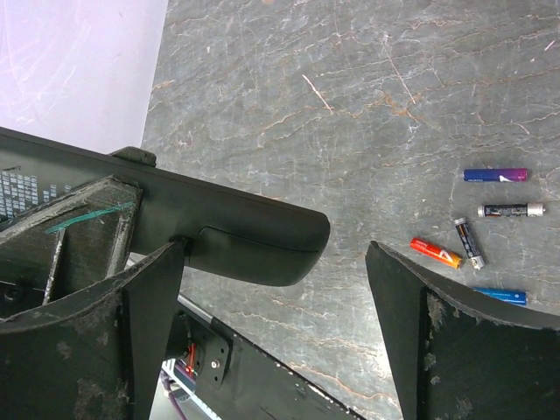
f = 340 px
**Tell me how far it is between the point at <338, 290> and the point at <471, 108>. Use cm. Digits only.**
20.9

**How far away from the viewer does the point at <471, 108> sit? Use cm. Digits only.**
28.9

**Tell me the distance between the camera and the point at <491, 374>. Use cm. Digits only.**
6.6

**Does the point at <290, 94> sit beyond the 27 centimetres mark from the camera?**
yes

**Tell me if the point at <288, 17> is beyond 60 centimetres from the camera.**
no

